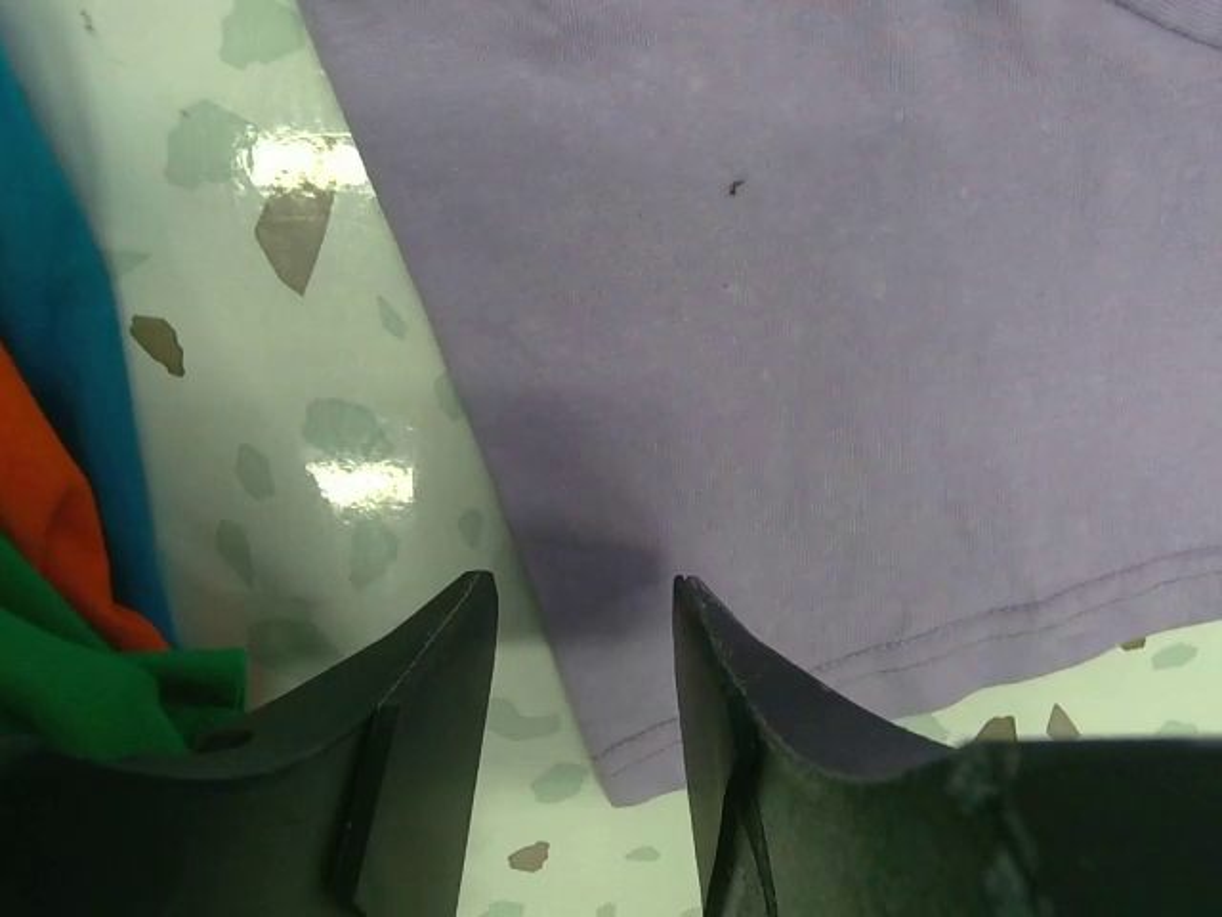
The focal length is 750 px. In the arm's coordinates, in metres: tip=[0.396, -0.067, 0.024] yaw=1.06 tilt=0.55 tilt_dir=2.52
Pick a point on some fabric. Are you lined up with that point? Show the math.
Fabric: at (62, 339)
Spot straight below the gripper: (580, 561)
Gap right in the image ~ -0.091 m
Gap up in the image ~ 0.049 m
Image right, in the arm's axes = (cos(yaw), sin(yaw)) = (cos(1.06), sin(1.06)) = (0.489, 0.872)
Image up, in the arm's axes = (-sin(yaw), cos(yaw)) = (-0.872, 0.489)
Move = gap right * image right + gap up * image up = -0.091 * (0.489, 0.872) + 0.049 * (-0.872, 0.489) = (-0.087, -0.055) m
Target = tip + move = (0.396, -0.067) + (-0.087, -0.055) = (0.309, -0.122) m
Length of the move = sqrt((-0.087)**2 + (-0.055)**2) = 0.103 m
Lined up (within 0.02 m)? 0.103 >= 0.02, so no
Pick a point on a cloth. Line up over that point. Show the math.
Cloth: at (48, 516)
Spot straight below the gripper: (580, 561)
Gap right in the image ~ -0.090 m
Gap up in the image ~ 0.021 m
Image right, in the arm's axes = (cos(yaw), sin(yaw)) = (cos(1.06), sin(1.06)) = (0.489, 0.872)
Image up, in the arm's axes = (-sin(yaw), cos(yaw)) = (-0.872, 0.489)
Move = gap right * image right + gap up * image up = -0.090 * (0.489, 0.872) + 0.021 * (-0.872, 0.489) = (-0.062, -0.068) m
Target = tip + move = (0.396, -0.067) + (-0.062, -0.068) = (0.334, -0.135) m
Length of the move = sqrt((-0.062)**2 + (-0.068)**2) = 0.092 m
Lined up to begin with (within 0.02 m)? 0.092 >= 0.02, so no
